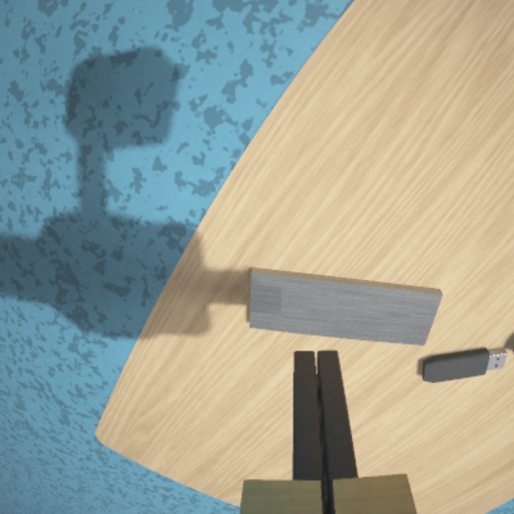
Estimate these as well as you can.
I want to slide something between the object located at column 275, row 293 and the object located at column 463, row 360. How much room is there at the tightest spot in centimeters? 1.3
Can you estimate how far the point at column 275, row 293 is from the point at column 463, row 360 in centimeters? 10.9
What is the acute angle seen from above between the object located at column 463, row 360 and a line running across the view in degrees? 12
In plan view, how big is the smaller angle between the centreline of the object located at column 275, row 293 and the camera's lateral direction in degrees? 3
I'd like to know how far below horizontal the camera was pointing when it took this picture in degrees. 62
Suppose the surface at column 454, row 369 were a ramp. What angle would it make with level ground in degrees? 0
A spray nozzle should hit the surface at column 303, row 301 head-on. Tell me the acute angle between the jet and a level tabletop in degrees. 90
